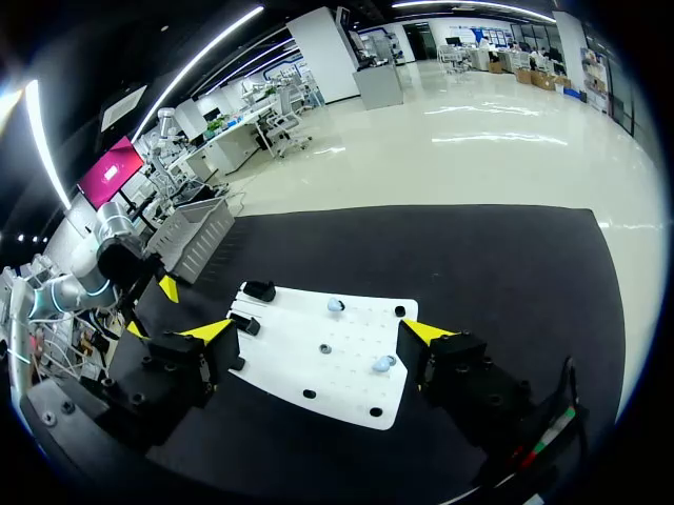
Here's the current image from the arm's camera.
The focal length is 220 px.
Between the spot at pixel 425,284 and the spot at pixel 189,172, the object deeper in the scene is the spot at pixel 189,172.
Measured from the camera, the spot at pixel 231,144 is 11 ft away.
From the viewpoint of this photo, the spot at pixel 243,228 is 2 ft away.
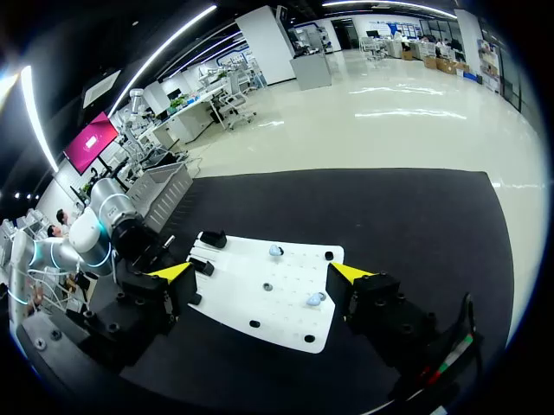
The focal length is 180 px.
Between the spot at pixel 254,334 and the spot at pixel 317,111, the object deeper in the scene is the spot at pixel 317,111.
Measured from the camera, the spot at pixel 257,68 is 14 ft away.
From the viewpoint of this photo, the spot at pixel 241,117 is 10 ft away.
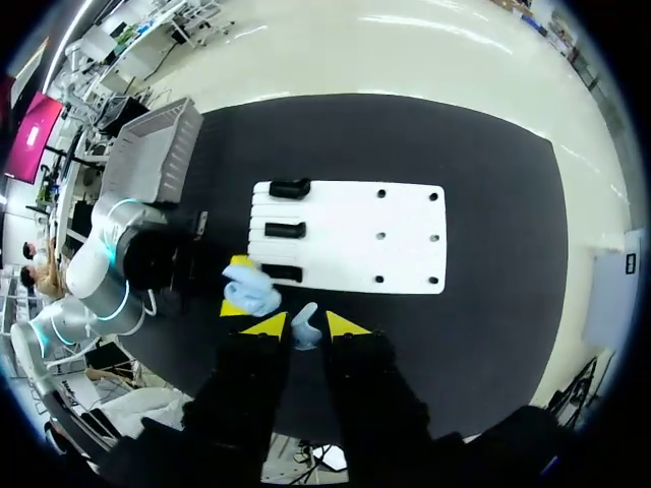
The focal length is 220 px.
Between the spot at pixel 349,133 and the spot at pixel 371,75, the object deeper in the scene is the spot at pixel 371,75.
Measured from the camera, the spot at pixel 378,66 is 4 ft away.
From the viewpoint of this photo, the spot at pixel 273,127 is 1 ft away.
